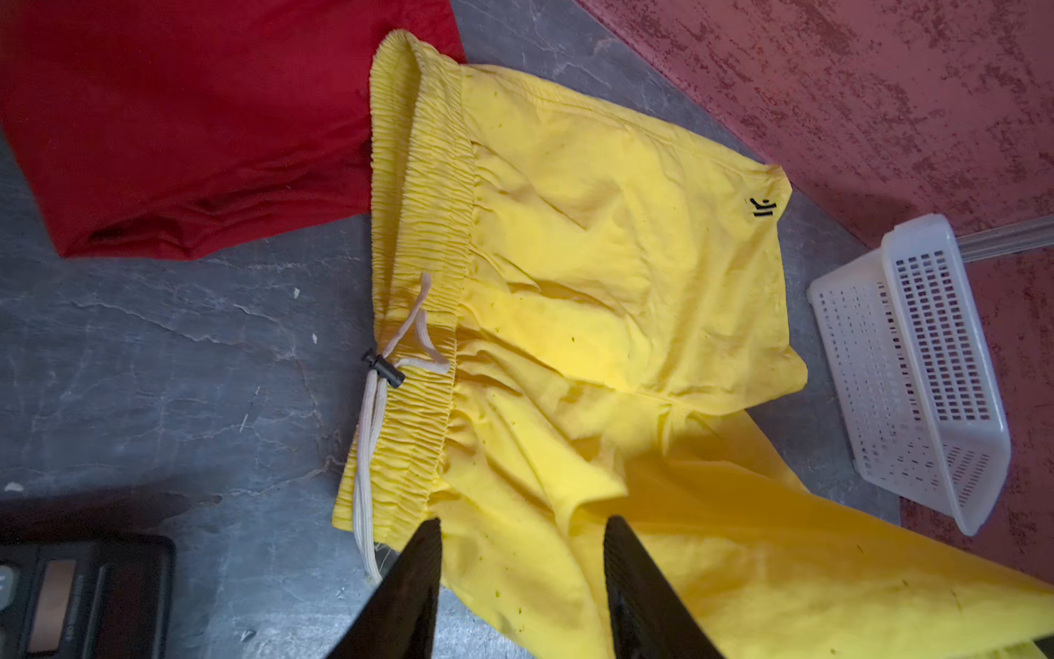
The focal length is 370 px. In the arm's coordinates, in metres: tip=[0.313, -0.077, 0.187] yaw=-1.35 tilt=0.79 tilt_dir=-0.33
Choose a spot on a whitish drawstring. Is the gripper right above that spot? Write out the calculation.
Whitish drawstring: at (375, 396)
Where the gripper would land: (411, 466)
Offset right in the picture ≈ -0.022 m
Offset up in the picture ≈ 0.035 m
Picture right, in the arm's axes = (cos(yaw), sin(yaw)) = (cos(-1.35), sin(-1.35)) = (0.219, -0.976)
Picture up, in the arm's axes = (-sin(yaw), cos(yaw)) = (0.976, 0.219)
Move = offset right × picture right + offset up × picture up = -0.022 × (0.219, -0.976) + 0.035 × (0.976, 0.219) = (0.029, 0.029) m
Target = tip + move = (0.313, -0.077) + (0.029, 0.029) = (0.342, -0.048) m
Length of the move = √(0.029² + 0.029²) = 0.041 m
Lined up (within 0.02 m)? 0.041 ≥ 0.02, so no
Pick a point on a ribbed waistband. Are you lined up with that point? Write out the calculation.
Ribbed waistband: at (422, 202)
Where the gripper would land: (411, 466)
Offset right in the picture ≈ 0.001 m
Offset up in the picture ≈ 0.148 m
Picture right, in the arm's axes = (cos(yaw), sin(yaw)) = (cos(-1.35), sin(-1.35)) = (0.219, -0.976)
Picture up, in the arm's axes = (-sin(yaw), cos(yaw)) = (0.976, 0.219)
Move = offset right × picture right + offset up × picture up = 0.001 × (0.219, -0.976) + 0.148 × (0.976, 0.219) = (0.145, 0.031) m
Target = tip + move = (0.313, -0.077) + (0.145, 0.031) = (0.458, -0.046) m
Length of the move = √(0.145² + 0.031²) = 0.148 m
Lined up (within 0.02 m)? 0.148 ≥ 0.02, so no
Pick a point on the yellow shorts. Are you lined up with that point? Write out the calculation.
Yellow shorts: at (587, 227)
Where the gripper would land: (411, 466)
Offset right in the picture ≈ 0.154 m
Offset up in the picture ≈ 0.176 m
Picture right, in the arm's axes = (cos(yaw), sin(yaw)) = (cos(-1.35), sin(-1.35)) = (0.219, -0.976)
Picture up, in the arm's axes = (-sin(yaw), cos(yaw)) = (0.976, 0.219)
Move = offset right × picture right + offset up × picture up = 0.154 × (0.219, -0.976) + 0.176 × (0.976, 0.219) = (0.206, -0.112) m
Target = tip + move = (0.313, -0.077) + (0.206, -0.112) = (0.519, -0.189) m
Length of the move = √(0.206² + (-0.112)²) = 0.234 m
Lined up (within 0.02 m)? 0.234 ≥ 0.02, so no
